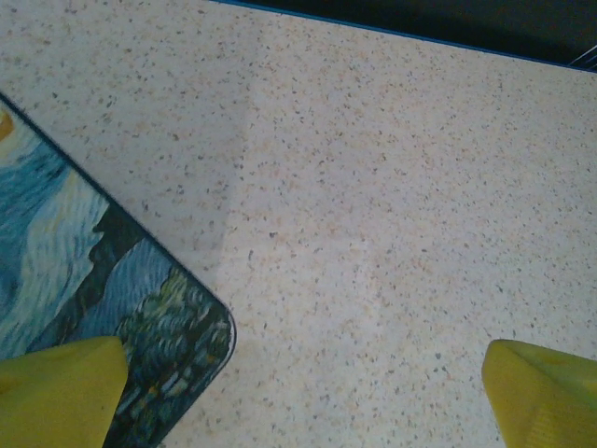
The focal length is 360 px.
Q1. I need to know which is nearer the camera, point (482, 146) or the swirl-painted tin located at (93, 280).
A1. The swirl-painted tin located at (93, 280)

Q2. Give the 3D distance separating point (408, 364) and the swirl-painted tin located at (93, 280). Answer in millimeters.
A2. About 189 millimeters

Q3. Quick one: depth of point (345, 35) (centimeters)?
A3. About 28 centimeters

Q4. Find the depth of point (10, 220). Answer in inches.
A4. About 4 inches

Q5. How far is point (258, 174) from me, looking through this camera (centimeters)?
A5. About 23 centimeters

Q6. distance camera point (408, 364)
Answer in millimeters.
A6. About 226 millimeters

